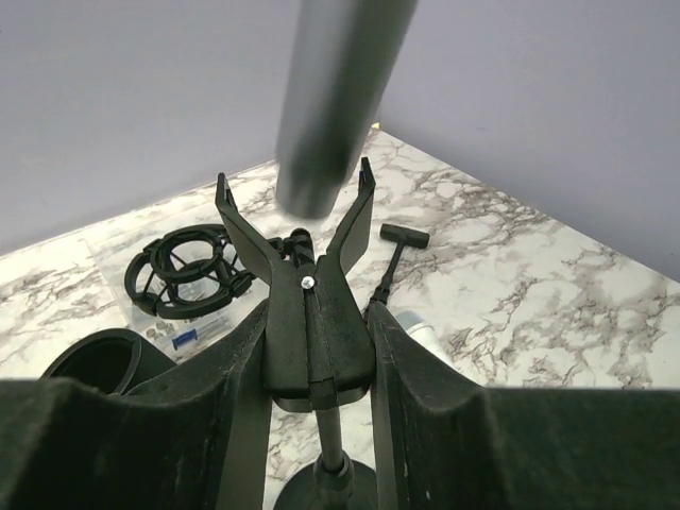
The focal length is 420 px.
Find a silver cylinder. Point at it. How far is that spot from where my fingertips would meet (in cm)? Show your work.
Where the fingertips would meet: at (324, 312), depth ≈ 14.9 cm
Silver cylinder: at (347, 43), depth ≈ 10.9 cm
Ahead = object depth − fingertip depth = 10.9 − 14.9 = -4.0 cm
Right of the fingertips ≈ 0.8 cm
Down from the fingertips ≈ -7.6 cm
Distance = √(ahead² + right² + down²) = √((-4.0)² + 0.8² + (-7.6)²) = 8.6 cm
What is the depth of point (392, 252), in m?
0.611
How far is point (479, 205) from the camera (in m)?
0.707
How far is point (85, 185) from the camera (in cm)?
61.8
